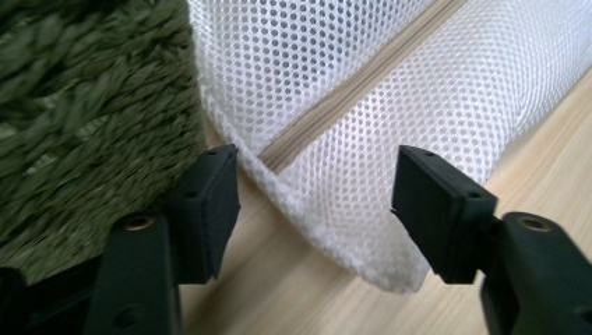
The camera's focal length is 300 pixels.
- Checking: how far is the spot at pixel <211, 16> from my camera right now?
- 13cm.
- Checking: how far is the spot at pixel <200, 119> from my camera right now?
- 9cm.
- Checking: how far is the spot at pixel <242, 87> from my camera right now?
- 13cm.
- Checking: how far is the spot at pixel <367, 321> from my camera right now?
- 13cm.
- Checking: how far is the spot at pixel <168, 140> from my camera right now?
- 9cm.
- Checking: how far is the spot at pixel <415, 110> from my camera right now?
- 15cm.
